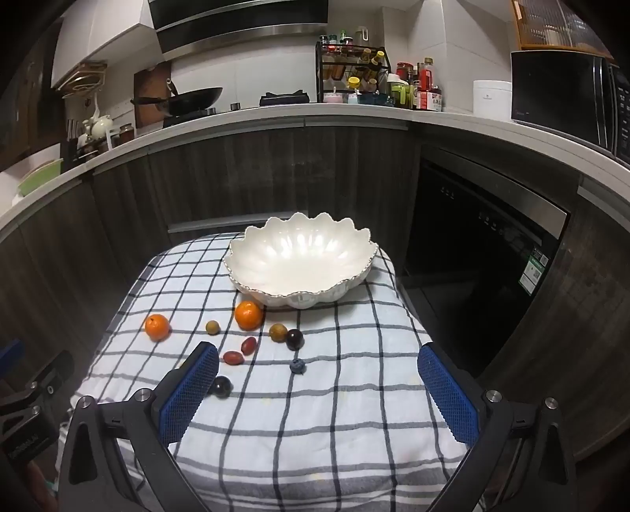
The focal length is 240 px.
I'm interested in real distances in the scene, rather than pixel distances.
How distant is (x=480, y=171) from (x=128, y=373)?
0.803m

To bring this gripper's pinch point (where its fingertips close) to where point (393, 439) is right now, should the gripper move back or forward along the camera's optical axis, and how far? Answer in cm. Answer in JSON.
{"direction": "forward", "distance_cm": 8.8}

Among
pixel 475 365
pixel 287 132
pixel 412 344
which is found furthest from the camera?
pixel 287 132

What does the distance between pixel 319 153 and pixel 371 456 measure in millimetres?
809

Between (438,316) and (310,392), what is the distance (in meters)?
0.623

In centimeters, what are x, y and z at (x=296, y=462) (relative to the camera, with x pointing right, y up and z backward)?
(-2.3, -20.5, -20.3)

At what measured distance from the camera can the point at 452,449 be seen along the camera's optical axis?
19.2 cm

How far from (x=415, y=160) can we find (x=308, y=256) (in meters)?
0.565

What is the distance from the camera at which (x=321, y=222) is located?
553 millimetres

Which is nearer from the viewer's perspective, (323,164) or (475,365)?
(475,365)

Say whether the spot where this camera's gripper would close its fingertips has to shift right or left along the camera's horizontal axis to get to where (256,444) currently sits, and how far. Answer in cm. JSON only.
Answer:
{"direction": "left", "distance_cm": 7.1}

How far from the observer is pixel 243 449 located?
0.698 ft

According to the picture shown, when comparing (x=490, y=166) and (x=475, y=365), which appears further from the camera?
(x=475, y=365)

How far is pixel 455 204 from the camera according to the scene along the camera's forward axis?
1.878 ft

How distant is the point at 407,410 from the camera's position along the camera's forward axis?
0.800ft

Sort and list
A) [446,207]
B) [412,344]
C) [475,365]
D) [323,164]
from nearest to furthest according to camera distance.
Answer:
[412,344] < [475,365] < [446,207] < [323,164]

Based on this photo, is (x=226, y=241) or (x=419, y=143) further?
(x=419, y=143)

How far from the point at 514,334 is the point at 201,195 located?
1029 mm

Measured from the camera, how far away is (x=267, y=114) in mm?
633

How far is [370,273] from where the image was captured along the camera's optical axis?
0.469 meters

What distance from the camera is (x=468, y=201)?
51.0 centimetres

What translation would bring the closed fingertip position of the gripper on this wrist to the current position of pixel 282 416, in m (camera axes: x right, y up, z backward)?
(-0.044, -0.135, -0.122)

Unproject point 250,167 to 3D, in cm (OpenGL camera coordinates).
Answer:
(-23.1, 35.7, -75.8)

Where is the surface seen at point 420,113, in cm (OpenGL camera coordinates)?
(32.4, 50.2, -59.9)

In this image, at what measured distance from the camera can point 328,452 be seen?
213mm

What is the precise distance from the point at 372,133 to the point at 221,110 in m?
0.892

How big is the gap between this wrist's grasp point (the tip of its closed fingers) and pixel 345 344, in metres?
0.224
